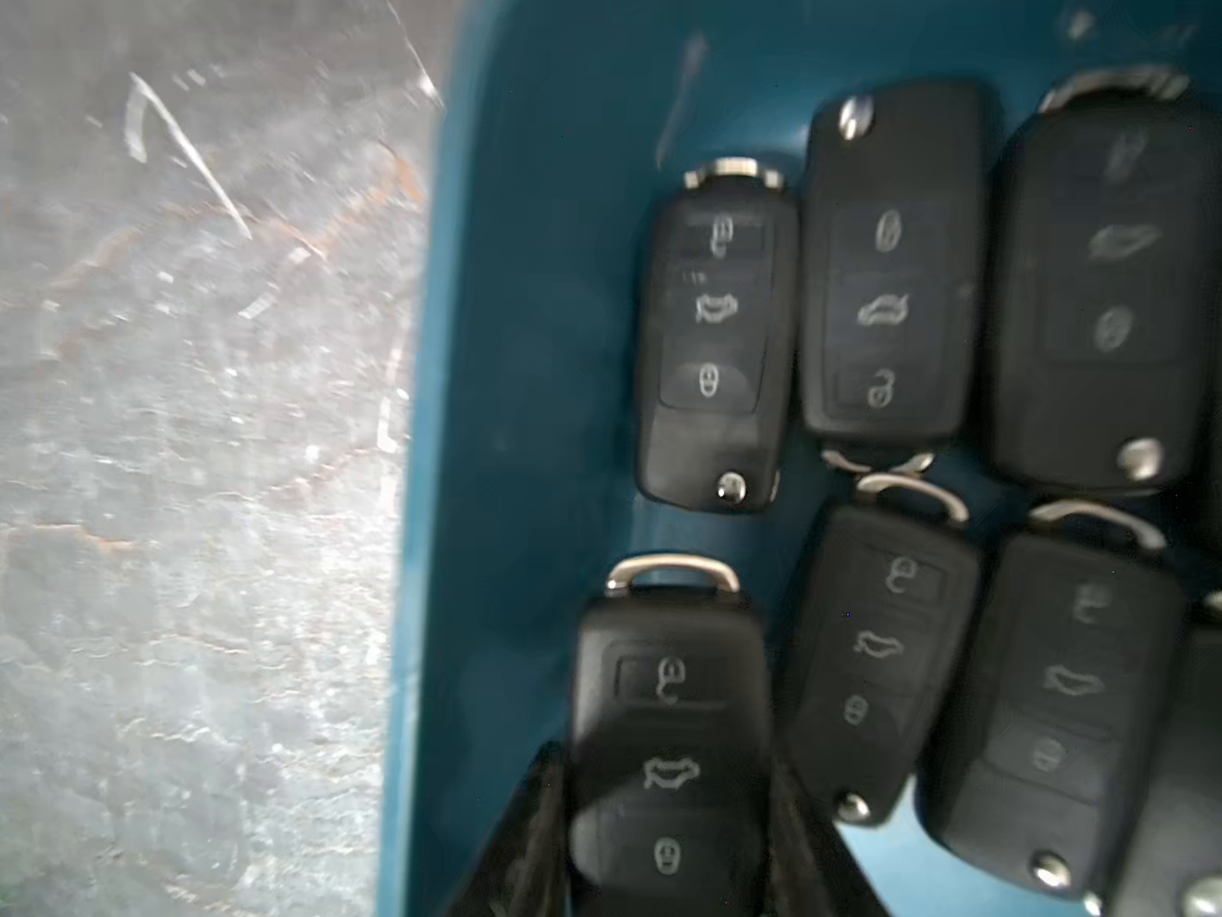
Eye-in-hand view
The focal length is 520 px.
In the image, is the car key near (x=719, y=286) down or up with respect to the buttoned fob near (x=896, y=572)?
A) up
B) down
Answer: A
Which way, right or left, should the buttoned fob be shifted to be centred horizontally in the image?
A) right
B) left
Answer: B
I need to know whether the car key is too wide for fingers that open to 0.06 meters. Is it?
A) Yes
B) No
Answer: B
